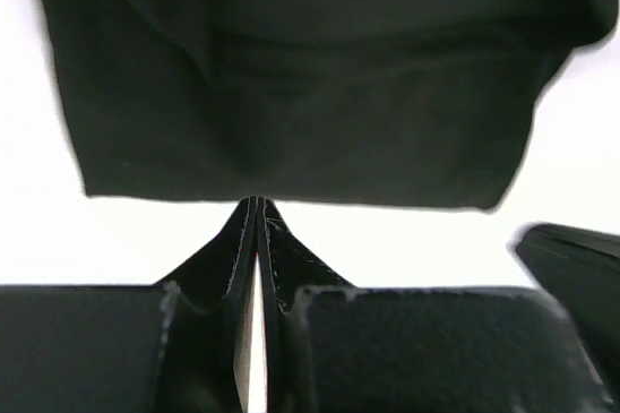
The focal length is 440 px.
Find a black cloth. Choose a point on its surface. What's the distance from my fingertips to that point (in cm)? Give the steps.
Where the fingertips would meet: pixel (248, 214), depth ≈ 14.9 cm
Black cloth: pixel (382, 67), depth ≈ 15.1 cm
Forward = object depth − fingertip depth = 15.1 − 14.9 = 0.2 cm
Right of the fingertips ≈ 4.7 cm
Down from the fingertips ≈ -5.1 cm
Total distance = √(forward² + right² + down²) = √(0.2² + 4.7² + (-5.1)²) = 6.9 cm
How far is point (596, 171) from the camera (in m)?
0.213
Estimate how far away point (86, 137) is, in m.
0.168
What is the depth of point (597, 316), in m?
0.128
